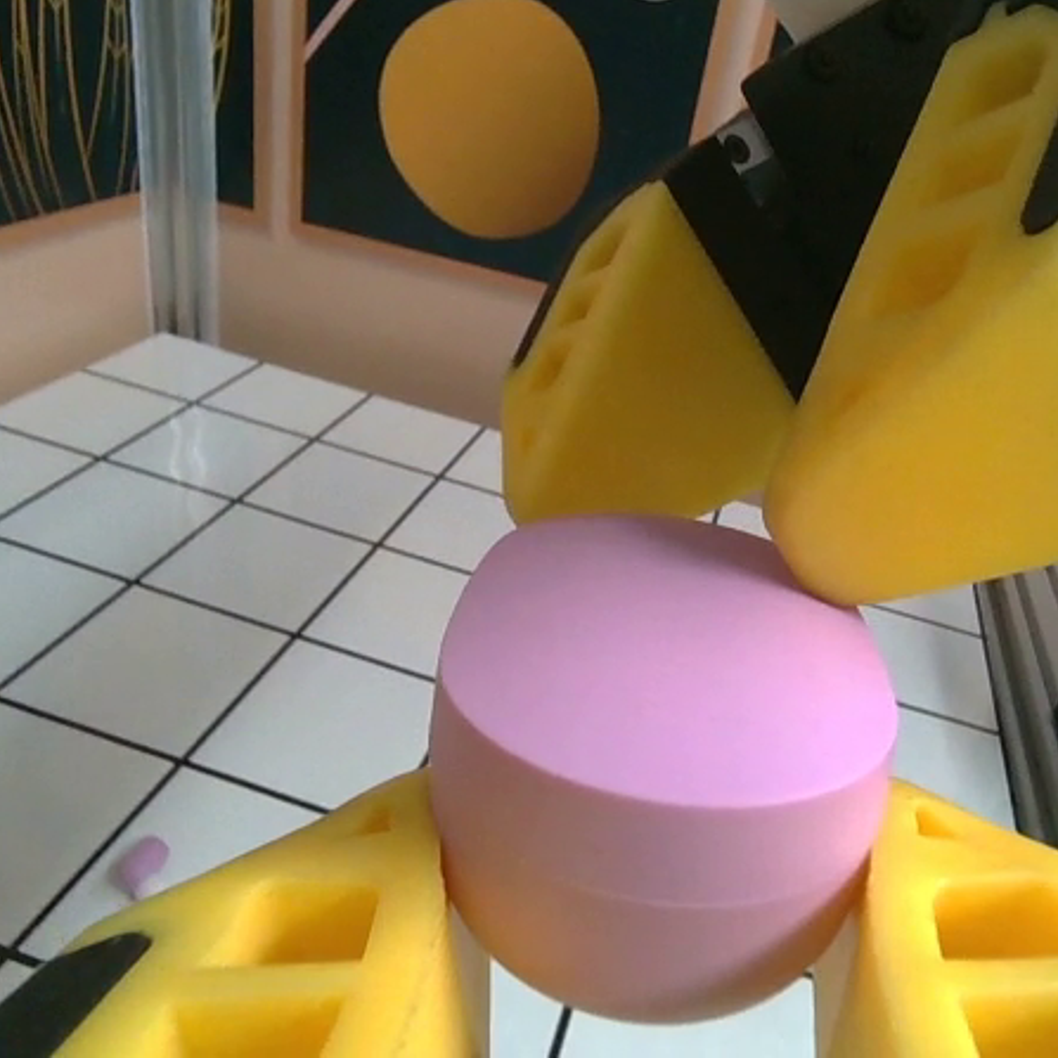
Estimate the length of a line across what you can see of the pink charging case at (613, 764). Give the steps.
True size ≈ 3.5 cm
Edges: (430, 740), (883, 800)
Size in the image = √((883 − 430)² + (800 − 740)²) = 457 px
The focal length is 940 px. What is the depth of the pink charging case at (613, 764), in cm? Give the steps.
Depth = focal length × true size ÷ size in the image = 940 × 3.5 ÷ 457 = 7.2 cm
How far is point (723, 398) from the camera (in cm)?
15.5
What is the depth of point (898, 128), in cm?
14.2
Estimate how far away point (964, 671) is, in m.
0.605
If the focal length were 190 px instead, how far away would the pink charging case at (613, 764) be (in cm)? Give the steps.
Depth = focal length × true size ÷ size in the image = 190 × 3.5 ÷ 457 = 1.5 cm
